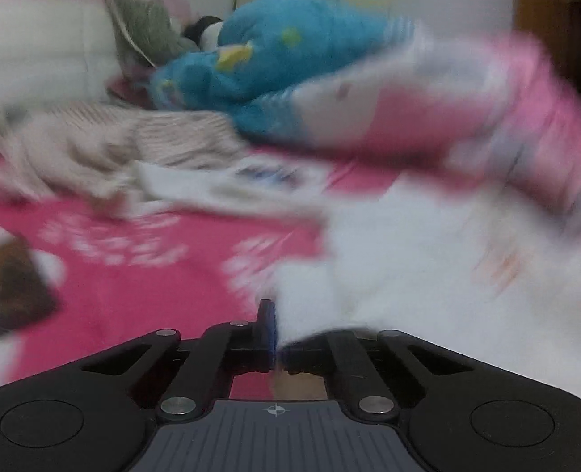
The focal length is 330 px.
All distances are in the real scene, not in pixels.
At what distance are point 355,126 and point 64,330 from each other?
23.42 inches

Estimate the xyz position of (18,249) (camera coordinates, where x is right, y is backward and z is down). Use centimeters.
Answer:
(-30.3, -28.4, 1.7)

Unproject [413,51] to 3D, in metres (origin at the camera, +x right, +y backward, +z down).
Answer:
(0.259, -0.589, -0.380)

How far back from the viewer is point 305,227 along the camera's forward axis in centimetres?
43.7

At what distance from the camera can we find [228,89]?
68.4cm

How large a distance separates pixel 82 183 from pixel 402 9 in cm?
245.0

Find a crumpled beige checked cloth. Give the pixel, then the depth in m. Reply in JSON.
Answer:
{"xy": [107, 146], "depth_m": 0.459}

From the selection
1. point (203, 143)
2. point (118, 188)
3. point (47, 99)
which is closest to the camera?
point (118, 188)

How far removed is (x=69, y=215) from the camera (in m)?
0.379

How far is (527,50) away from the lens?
2.579 ft

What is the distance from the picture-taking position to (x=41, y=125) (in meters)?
0.469

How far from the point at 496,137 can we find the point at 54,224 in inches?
33.50

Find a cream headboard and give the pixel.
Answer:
(8,48)

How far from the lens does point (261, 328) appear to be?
4.10 inches

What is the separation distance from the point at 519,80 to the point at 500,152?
32.6cm

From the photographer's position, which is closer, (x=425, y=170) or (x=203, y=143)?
(x=203, y=143)

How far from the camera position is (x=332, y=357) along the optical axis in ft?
0.277

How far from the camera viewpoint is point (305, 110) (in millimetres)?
644

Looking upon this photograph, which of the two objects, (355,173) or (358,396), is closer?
(358,396)

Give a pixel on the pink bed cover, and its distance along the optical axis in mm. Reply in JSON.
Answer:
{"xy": [120, 294], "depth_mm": 269}

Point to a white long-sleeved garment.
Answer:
[419, 258]
